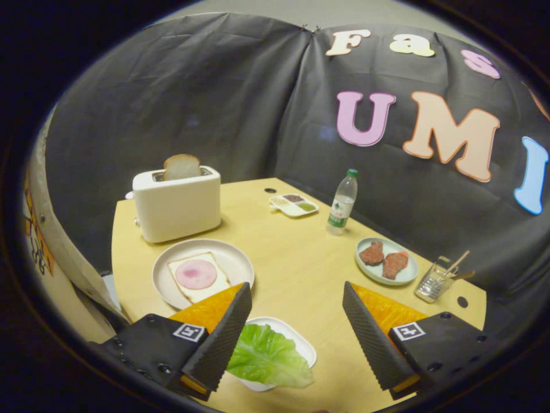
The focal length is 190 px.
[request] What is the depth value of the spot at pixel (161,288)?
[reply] 27.9 cm
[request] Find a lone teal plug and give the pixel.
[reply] Not in frame
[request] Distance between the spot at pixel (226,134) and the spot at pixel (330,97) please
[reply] 56.7 cm
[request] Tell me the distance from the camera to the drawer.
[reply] No drawer visible
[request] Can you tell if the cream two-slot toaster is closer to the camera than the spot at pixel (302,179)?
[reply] Yes
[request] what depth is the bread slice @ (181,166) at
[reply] 41.2 cm
